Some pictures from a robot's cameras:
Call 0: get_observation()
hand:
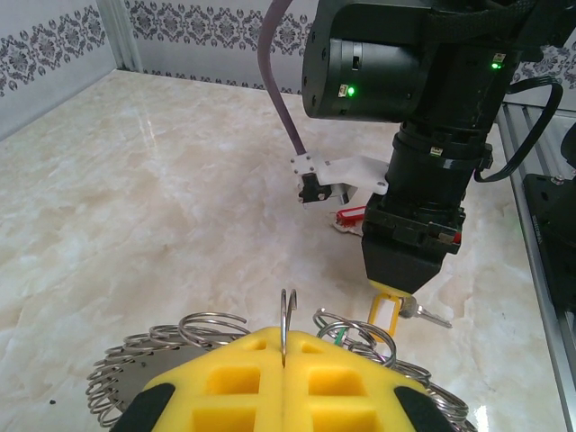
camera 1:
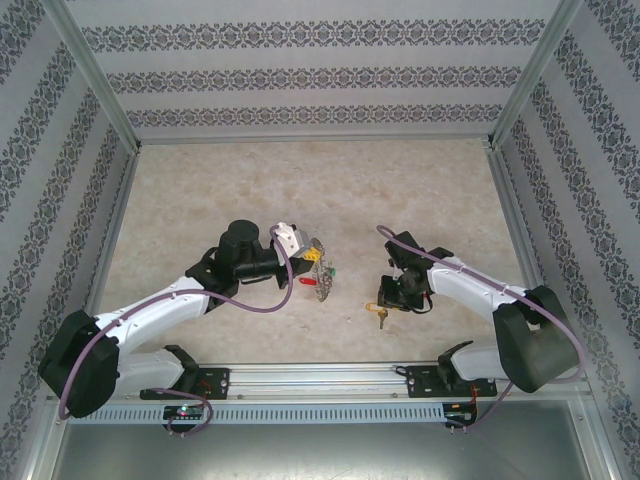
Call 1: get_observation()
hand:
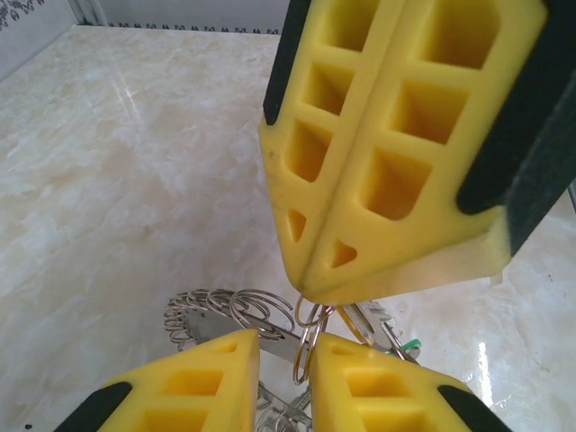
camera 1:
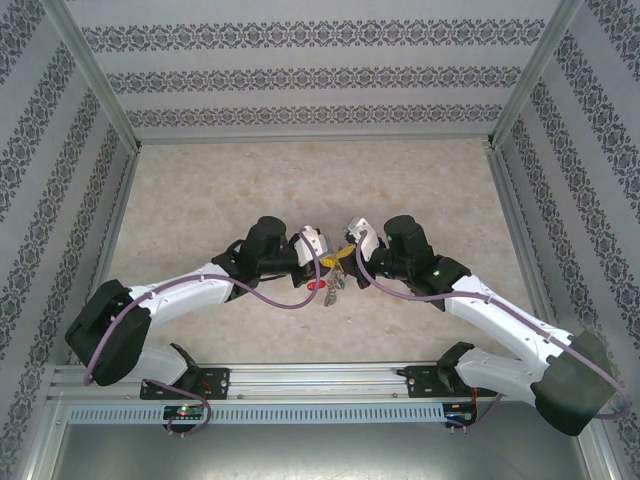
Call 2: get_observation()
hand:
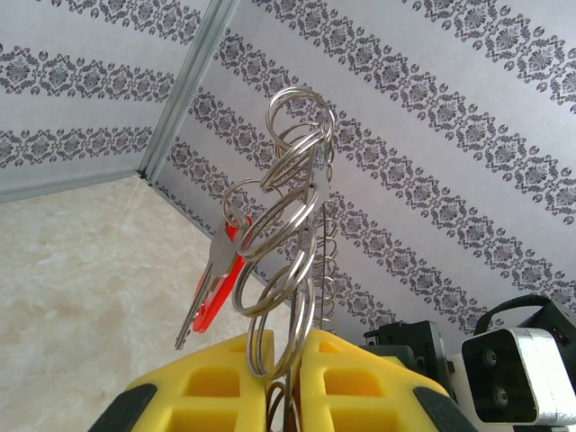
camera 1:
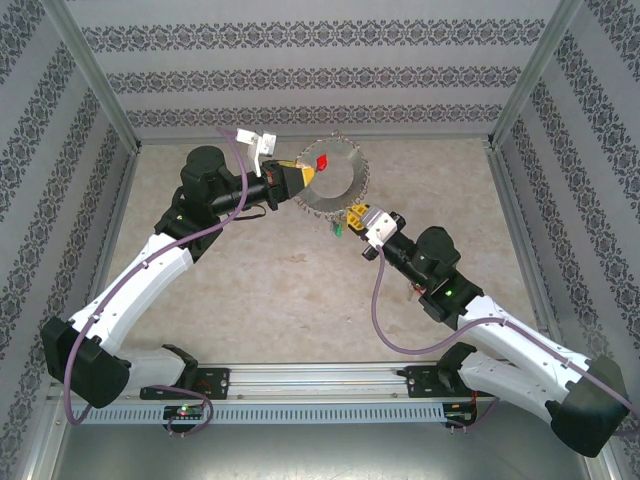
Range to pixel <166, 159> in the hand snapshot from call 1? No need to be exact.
15 inches
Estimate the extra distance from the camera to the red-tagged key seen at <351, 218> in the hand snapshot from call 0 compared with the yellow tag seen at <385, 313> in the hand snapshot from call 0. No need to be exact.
4 inches
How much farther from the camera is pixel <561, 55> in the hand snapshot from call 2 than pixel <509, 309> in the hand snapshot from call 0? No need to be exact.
9 inches
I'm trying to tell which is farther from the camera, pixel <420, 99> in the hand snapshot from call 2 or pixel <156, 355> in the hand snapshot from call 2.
pixel <420, 99> in the hand snapshot from call 2
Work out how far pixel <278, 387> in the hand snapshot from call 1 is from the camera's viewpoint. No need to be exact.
9 inches
